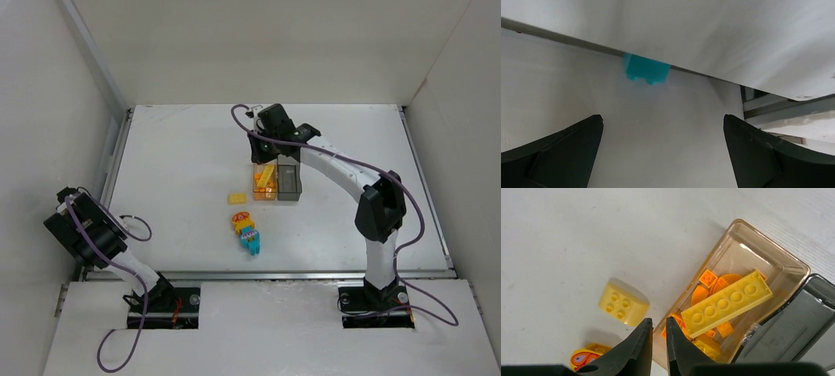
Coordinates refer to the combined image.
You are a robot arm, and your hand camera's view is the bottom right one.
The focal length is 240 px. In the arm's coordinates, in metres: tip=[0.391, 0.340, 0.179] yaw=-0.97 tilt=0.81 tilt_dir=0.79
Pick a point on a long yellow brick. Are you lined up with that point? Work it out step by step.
Long yellow brick: pixel (727, 303)
Spot straight below the gripper: (686, 298)
Offset right in the picture: about 0.047 m
Offset up in the picture: about -0.003 m
Picture right, in the arm's axes = (cos(yaw), sin(yaw)) = (cos(-0.97), sin(-0.97)) = (0.565, -0.825)
Picture up, in the arm's axes = (-sin(yaw), cos(yaw)) = (0.825, 0.565)
Move = offset right * picture right + offset up * picture up = 0.047 * (0.565, -0.825) + (-0.003) * (0.825, 0.565) = (0.024, -0.040) m
Goal = tip + move = (0.391, 0.340) + (0.024, -0.040) = (0.415, 0.300) m
Distance to move = sqrt(0.024^2 + (-0.040)^2) = 0.047 m
Lined up (within 0.02 m)? 0.047 >= 0.02, so no
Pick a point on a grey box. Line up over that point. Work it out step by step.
Grey box: pixel (799, 326)
Spot straight below the gripper: (686, 298)
Offset right in the picture: about 0.131 m
Offset up in the picture: about -0.032 m
Picture right, in the arm's axes = (cos(yaw), sin(yaw)) = (cos(-0.97), sin(-0.97)) = (0.565, -0.825)
Picture up, in the arm's axes = (-sin(yaw), cos(yaw)) = (0.825, 0.565)
Move = offset right * picture right + offset up * picture up = 0.131 * (0.565, -0.825) + (-0.032) * (0.825, 0.565) = (0.048, -0.126) m
Goal = tip + move = (0.391, 0.340) + (0.048, -0.126) = (0.439, 0.214) m
Distance to move = sqrt(0.048^2 + (-0.126)^2) = 0.135 m
Lined up before moving (within 0.02 m)? 0.135 >= 0.02, so no
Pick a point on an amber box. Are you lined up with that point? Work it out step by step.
Amber box: pixel (787, 262)
Spot straight below the gripper: (686, 298)
Offset right in the picture: about 0.101 m
Offset up in the picture: about 0.039 m
Picture right, in the arm's axes = (cos(yaw), sin(yaw)) = (cos(-0.97), sin(-0.97)) = (0.565, -0.825)
Picture up, in the arm's axes = (-sin(yaw), cos(yaw)) = (0.825, 0.565)
Move = offset right * picture right + offset up * picture up = 0.101 * (0.565, -0.825) + 0.039 * (0.825, 0.565) = (0.089, -0.061) m
Goal = tip + move = (0.391, 0.340) + (0.089, -0.061) = (0.480, 0.279) m
Distance to move = sqrt(0.089^2 + (-0.061)^2) = 0.108 m
Lined up (within 0.02 m)? 0.108 >= 0.02, so no
